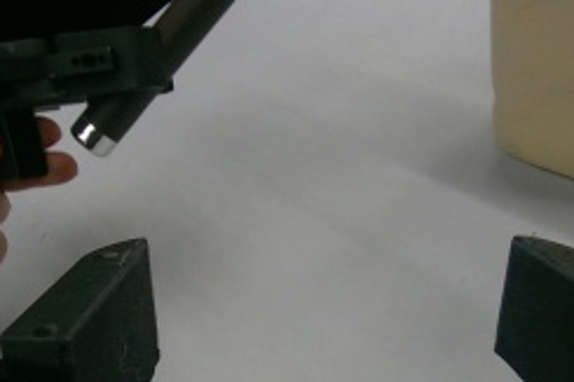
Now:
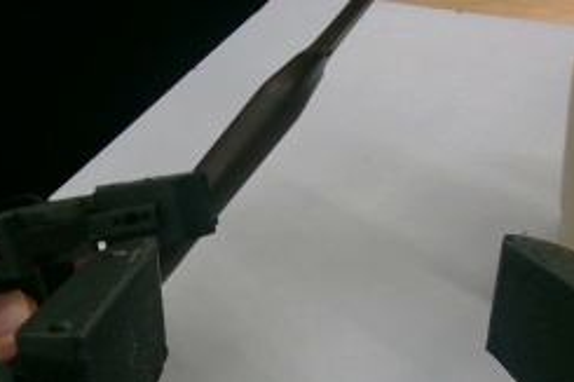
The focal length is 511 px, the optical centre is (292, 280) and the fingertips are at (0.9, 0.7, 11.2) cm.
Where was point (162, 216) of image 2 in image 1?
[118, 62]
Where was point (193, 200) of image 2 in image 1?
[147, 50]
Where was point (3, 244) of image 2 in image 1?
out of view
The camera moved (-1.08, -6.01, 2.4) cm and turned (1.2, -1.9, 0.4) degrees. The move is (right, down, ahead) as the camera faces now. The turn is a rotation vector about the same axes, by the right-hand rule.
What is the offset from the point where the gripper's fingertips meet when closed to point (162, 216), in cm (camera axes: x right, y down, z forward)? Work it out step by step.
Same point in image 1: (118, 62)
Lens distortion: small
With the camera's turn undone = (118, 62) rotated by (-1.2, 1.9, -0.4) degrees = (137, 78)
Disparity in y = 78 − 216 = -138 px
Pixels from centre = 78 − 280 = -202 px
Depth = (focal length × move down − pixels from centre × move ahead) / disparity = (511 × (-6.01) − (-202) × 2.4) / (-138) = (-3071.11 − (-484.8)) / (-138) = -2586.31 / (-138) = 18.7 cm
Right of the camera = (x − centre x) × depth / focal length = (162 − 292) × 18.7 / 511 = -4.8 cm
Down from the camera = (y − centre y) × depth / focal length = (216 − 280) × 18.7 / 511 = -2.3 cm
From the fingertips = (right, down, depth) − fingertips = (-4.8, -2.3, 18.7) − (0.9, 0.7, 11.2) = (-5.7, -3.0, 7.5) cm
Between the fingers? no
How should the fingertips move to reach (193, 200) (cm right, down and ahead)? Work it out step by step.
Same point in image 1: (147, 50)
Lens distortion: small
With the camera's turn undone = (147, 50) rotated by (-1.2, 1.9, -0.4) degrees = (165, 66)
Disparity in y = 66 − 200 = -134 px
Pixels from centre = 66 − 280 = -214 px
Depth = (focal length × move down − pixels from centre × move ahead) / disparity = (511 × (-6.01) − (-214) × 2.4) / (-134) = (-3071.11 − (-513.6)) / (-134) = -2557.51 / (-134) = 19.1 cm
Right of the camera = (x − centre x) × depth / focal length = (193 − 292) × 19.1 / 511 = -3.7 cm
Down from the camera = (y − centre y) × depth / focal length = (200 − 280) × 19.1 / 511 = -3.0 cm
From the fingertips = (right, down, depth) − fingertips = (-3.7, -3.0, 19.1) − (0.9, 0.7, 11.2) = (-4.6, -3.7, 7.9) cm
Between the fingers? no
